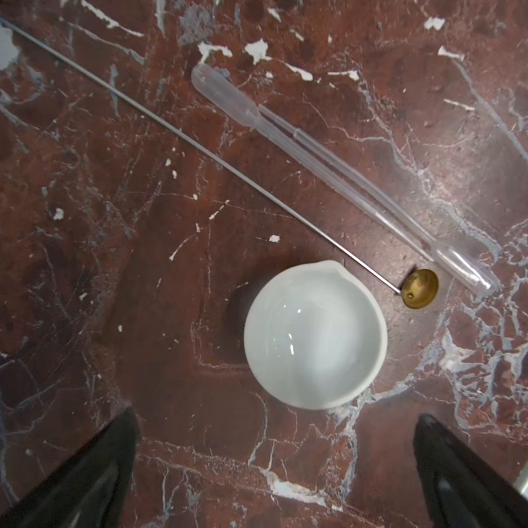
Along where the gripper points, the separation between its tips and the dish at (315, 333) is 0.055 metres.
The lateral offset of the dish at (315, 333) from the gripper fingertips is 0.022 metres to the right.
